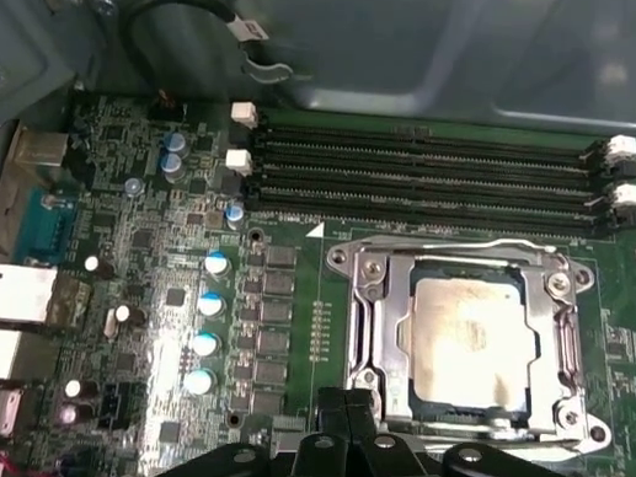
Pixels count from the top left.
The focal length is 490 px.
- lens-to-surface at column 287, row 194 distance: 7.5 inches
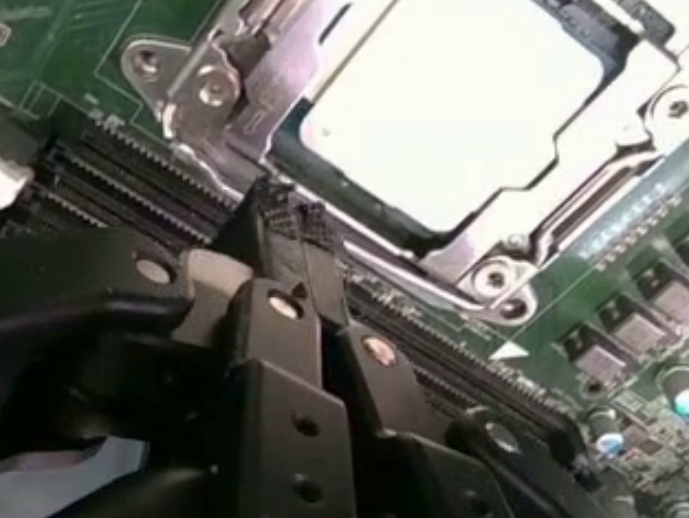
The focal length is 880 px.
- lens-to-thin grey metal cpu cover at column 661, row 100 distance: 6.5 inches
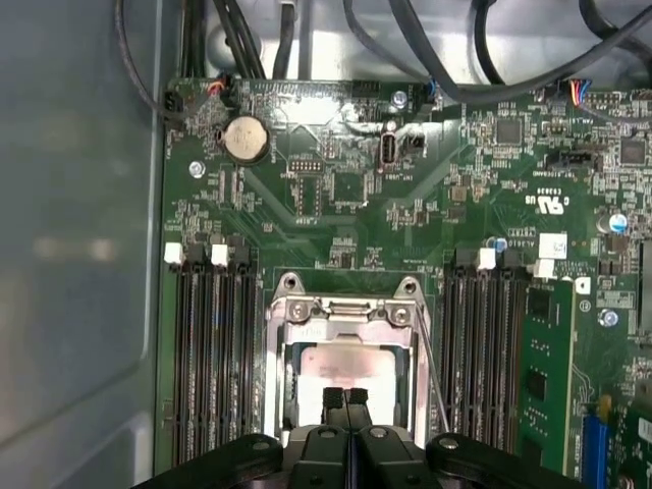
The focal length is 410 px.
- lens-to-cpu cover at column 341, row 311 distance: 7.2 inches
